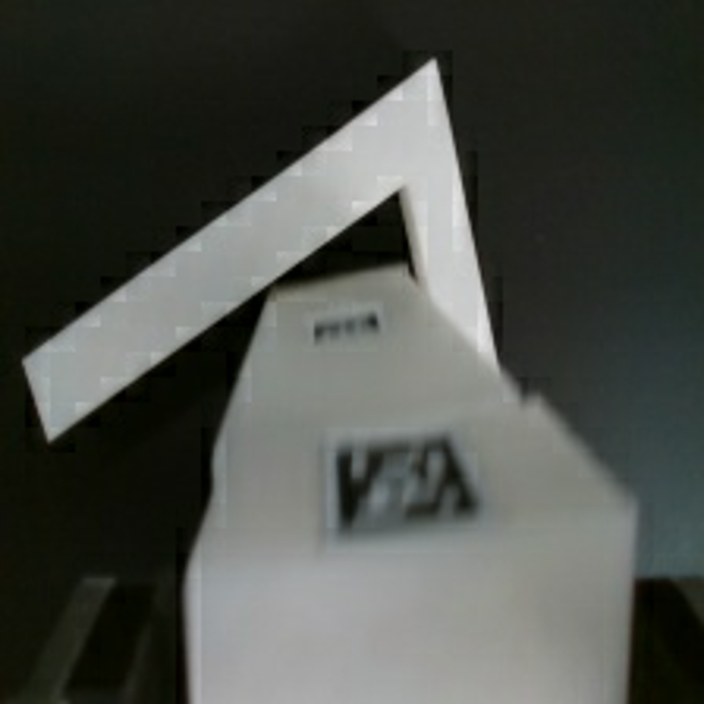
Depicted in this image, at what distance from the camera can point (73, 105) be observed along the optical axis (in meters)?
0.207

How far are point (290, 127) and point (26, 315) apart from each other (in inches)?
4.81

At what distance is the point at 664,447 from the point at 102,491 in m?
0.263

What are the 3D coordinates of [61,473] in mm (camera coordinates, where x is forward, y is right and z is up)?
(223, -132, -32)

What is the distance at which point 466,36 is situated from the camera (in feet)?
0.692

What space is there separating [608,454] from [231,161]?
19.0cm

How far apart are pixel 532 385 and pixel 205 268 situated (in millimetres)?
147

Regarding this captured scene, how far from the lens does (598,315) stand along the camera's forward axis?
23.0 centimetres

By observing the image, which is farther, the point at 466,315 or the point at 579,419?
the point at 579,419

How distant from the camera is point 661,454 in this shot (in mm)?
239

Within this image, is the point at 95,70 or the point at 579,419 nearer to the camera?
the point at 95,70

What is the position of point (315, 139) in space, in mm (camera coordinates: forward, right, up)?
(211, -18, 50)

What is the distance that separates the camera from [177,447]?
22.4 centimetres

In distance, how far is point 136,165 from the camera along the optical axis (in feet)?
0.695

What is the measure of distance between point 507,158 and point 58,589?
0.754 ft

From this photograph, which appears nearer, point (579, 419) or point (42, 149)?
point (42, 149)

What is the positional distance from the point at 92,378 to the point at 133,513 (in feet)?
0.166

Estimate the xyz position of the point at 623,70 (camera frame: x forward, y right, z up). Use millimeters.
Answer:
(217, 116, 68)

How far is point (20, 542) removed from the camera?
0.225m

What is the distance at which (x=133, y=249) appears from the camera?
0.215m

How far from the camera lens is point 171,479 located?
0.741ft
